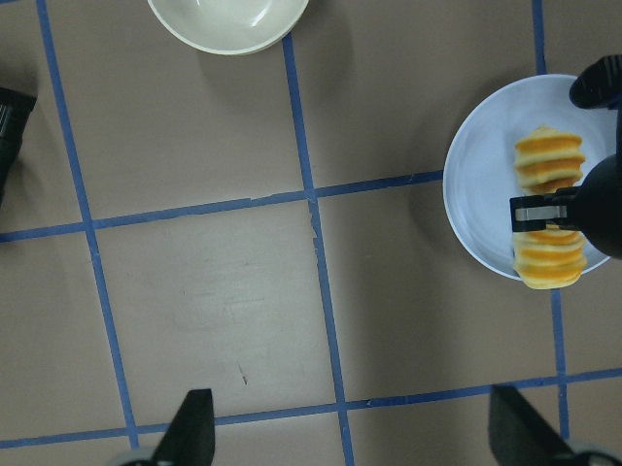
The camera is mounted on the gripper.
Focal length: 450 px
The gap between the jaw tips and the bowl located at [217, 26] is about 15.2 inches.
